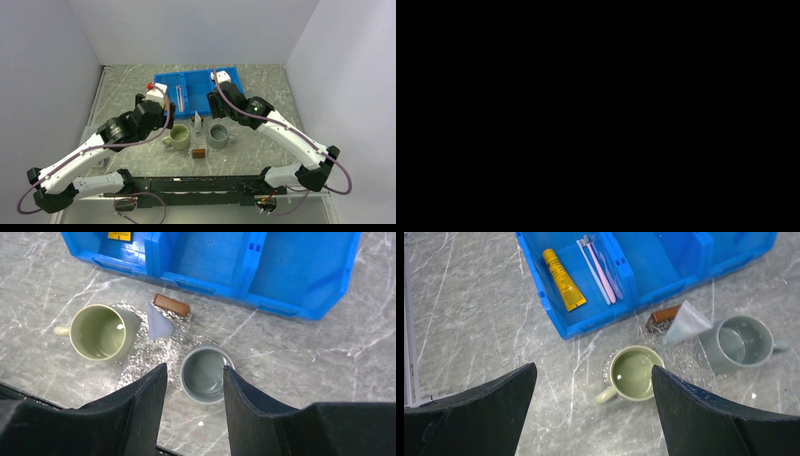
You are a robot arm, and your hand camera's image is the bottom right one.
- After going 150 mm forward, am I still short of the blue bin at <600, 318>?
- yes
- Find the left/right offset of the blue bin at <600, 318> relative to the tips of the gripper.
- 2 mm to the right, more or less.
